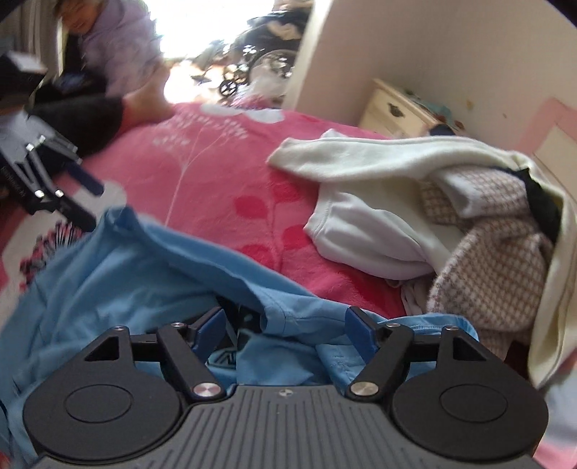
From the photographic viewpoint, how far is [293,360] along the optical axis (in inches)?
8.93

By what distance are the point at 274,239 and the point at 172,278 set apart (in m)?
0.133

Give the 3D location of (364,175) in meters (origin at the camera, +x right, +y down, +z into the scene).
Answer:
(0.101, -0.101, 0.348)

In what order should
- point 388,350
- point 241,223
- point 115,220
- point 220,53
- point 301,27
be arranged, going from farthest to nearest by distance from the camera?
1. point 220,53
2. point 301,27
3. point 241,223
4. point 115,220
5. point 388,350

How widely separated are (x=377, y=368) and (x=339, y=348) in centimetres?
17.6

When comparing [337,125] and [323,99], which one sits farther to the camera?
[323,99]

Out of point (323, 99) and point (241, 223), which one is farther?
point (323, 99)

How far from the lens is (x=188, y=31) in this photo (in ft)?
6.568

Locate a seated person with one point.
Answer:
[101, 72]

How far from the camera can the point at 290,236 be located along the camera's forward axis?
339mm

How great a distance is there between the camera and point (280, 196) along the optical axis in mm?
384

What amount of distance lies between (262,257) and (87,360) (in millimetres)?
247

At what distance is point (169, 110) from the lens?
1.502 feet

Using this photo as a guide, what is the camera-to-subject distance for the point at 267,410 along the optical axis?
0.165 feet

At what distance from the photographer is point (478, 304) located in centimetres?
25.8

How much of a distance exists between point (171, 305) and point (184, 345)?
173 mm

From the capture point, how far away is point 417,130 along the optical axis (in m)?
1.012

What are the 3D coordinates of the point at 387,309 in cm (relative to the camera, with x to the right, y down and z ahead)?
(11.7, 7.2, 30.6)
